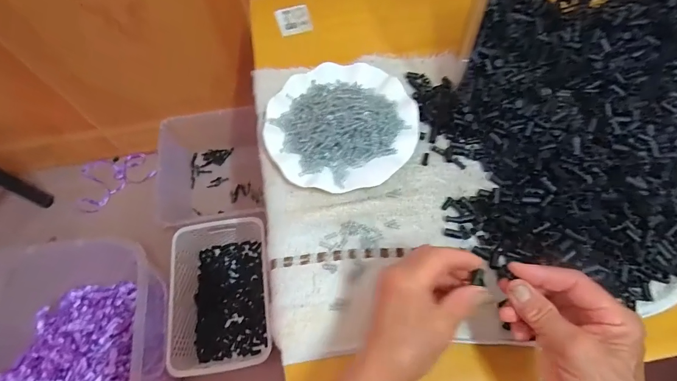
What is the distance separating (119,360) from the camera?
0.710 metres

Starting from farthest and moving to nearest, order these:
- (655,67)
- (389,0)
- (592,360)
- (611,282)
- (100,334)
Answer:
1. (100,334)
2. (389,0)
3. (655,67)
4. (611,282)
5. (592,360)

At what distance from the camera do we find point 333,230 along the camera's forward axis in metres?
0.399

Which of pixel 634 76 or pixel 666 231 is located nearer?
pixel 666 231

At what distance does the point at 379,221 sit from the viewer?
15.57 inches

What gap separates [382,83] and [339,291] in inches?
10.56

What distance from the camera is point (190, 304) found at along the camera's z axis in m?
0.797

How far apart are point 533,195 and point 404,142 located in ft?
0.494

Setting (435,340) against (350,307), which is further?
(350,307)

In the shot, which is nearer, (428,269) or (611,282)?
(428,269)

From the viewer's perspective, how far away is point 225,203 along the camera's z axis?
37.07 inches

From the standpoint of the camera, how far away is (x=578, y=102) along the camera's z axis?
43.3 centimetres

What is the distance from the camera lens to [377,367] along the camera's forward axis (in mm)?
269

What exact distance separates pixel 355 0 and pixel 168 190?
629mm

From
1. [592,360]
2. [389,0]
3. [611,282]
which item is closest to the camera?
[592,360]

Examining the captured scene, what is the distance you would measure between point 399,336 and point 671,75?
0.420 m

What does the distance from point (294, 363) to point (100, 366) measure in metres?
0.587

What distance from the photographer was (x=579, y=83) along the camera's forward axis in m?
0.439

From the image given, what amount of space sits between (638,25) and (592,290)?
0.364 meters

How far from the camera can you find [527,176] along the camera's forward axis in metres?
0.395

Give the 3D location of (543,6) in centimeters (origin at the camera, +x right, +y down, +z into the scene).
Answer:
(26.2, -23.5, 45.2)

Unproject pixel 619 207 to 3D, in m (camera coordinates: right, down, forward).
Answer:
(0.286, 0.017, 0.360)

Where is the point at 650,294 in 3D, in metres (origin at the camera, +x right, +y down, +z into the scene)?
(0.308, 0.103, 0.349)
